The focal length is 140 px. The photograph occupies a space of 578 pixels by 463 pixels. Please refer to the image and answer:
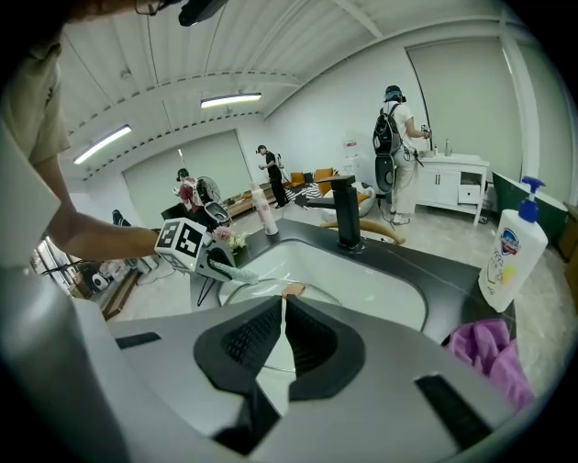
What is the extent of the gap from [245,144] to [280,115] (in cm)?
136.3

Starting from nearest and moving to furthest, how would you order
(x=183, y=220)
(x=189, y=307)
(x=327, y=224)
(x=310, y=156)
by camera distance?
1. (x=183, y=220)
2. (x=327, y=224)
3. (x=189, y=307)
4. (x=310, y=156)

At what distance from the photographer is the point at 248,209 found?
4.263 metres

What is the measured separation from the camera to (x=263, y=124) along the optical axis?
3.792m

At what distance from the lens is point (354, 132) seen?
81.15 inches

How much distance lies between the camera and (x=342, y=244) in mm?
365

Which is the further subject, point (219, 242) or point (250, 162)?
point (250, 162)

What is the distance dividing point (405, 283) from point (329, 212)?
1.945m

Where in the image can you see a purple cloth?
(489, 358)

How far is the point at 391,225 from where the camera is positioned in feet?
5.340

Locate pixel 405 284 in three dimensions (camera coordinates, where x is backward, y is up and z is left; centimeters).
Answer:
(-21.5, -10.4, -22.7)

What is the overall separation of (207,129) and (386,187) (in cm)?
448.7

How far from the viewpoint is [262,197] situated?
19.65 inches

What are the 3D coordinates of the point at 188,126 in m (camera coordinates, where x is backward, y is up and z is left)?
(-2.652, 2.793, 2.678)

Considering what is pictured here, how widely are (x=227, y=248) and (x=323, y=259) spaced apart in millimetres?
259

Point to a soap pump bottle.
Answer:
[513,253]

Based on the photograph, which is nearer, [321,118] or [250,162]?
[321,118]

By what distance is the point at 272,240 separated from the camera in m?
0.521

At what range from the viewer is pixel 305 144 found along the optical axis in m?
3.191
